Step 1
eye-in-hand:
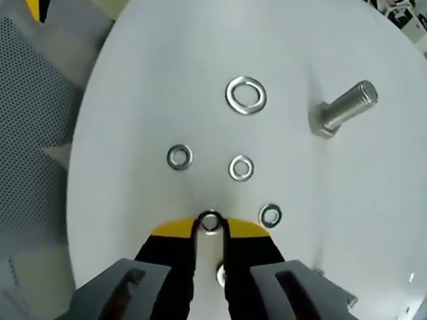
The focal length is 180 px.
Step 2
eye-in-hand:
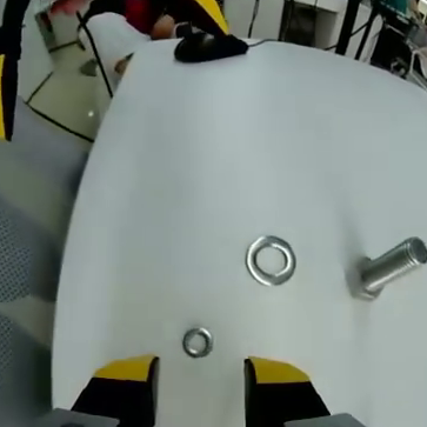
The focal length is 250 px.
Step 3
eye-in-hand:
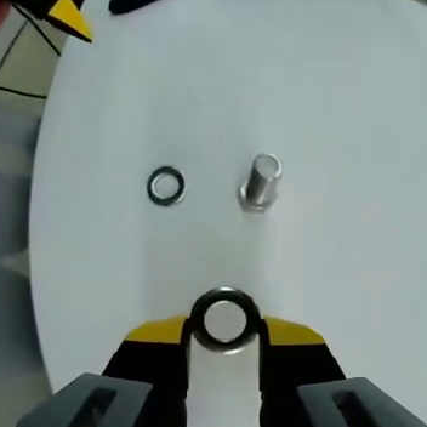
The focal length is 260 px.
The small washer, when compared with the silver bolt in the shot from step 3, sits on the left.
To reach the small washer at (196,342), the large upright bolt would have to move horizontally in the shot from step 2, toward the left.
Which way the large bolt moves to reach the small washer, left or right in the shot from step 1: left.
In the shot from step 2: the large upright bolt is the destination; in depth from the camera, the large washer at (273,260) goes closer
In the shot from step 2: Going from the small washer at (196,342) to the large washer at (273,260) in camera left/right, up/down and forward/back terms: 5 centimetres to the right, 5 centimetres up and 2 centimetres forward.
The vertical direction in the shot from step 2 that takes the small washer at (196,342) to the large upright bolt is up.
